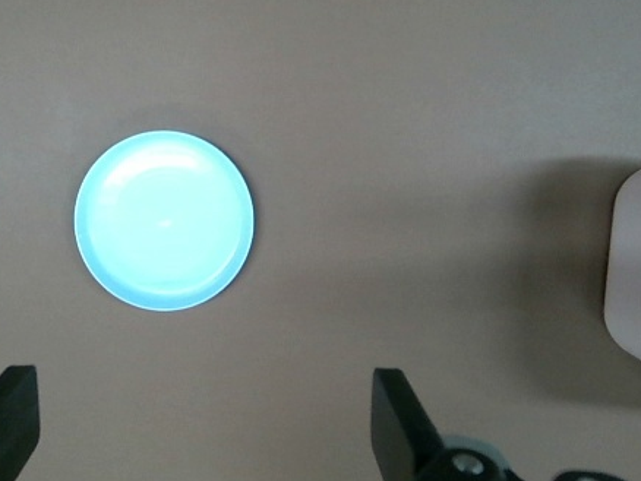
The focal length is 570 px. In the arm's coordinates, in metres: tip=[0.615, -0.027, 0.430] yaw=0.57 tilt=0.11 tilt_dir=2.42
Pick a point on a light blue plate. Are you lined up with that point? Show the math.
Light blue plate: at (166, 217)
Spot straight below the gripper: (244, 252)
Gap right in the picture ≈ -0.081 m
Gap up in the picture ≈ 0.037 m
Picture right, in the arm's axes = (cos(yaw), sin(yaw)) = (cos(0.57), sin(0.57)) = (0.842, 0.540)
Picture up, in the arm's axes = (-sin(yaw), cos(yaw)) = (-0.540, 0.842)
Move = gap right · picture right + gap up · picture up = -0.081 · (0.842, 0.540) + 0.037 · (-0.540, 0.842) = (-0.088, -0.013) m
New position = tip + move = (0.615, -0.027) + (-0.088, -0.013) = (0.527, -0.040) m
Distance to move = √((-0.088)² + (-0.013)²) = 0.089 m
Lined up (within 0.02 m)? 0.089 ≥ 0.02, so no
